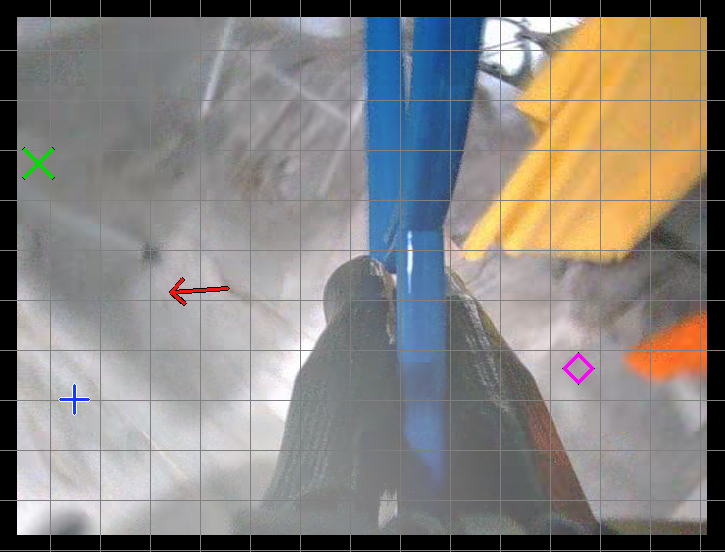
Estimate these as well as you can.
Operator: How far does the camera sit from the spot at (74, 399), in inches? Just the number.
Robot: 28.9
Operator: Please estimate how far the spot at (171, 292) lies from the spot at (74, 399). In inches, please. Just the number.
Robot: 9.3
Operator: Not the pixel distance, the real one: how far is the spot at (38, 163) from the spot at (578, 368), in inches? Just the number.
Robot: 47.0
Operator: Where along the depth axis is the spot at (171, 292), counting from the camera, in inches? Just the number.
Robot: 33.1
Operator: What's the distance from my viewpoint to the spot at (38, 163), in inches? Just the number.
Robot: 35.5
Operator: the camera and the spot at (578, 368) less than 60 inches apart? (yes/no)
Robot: yes
